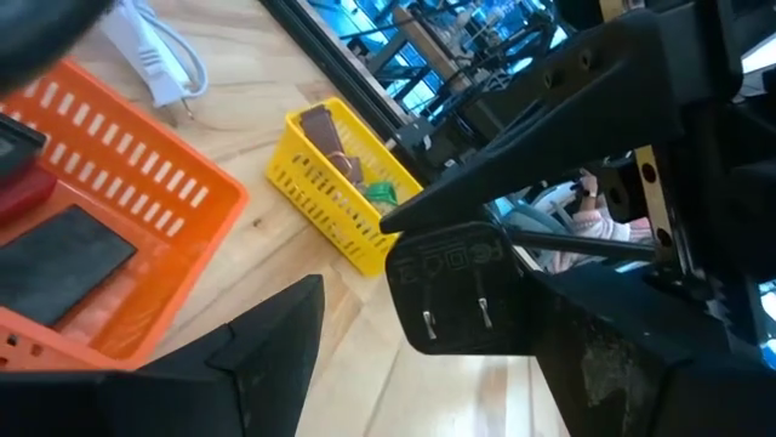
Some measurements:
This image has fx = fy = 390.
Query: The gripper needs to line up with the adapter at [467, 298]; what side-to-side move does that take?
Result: 1.0 cm to the right
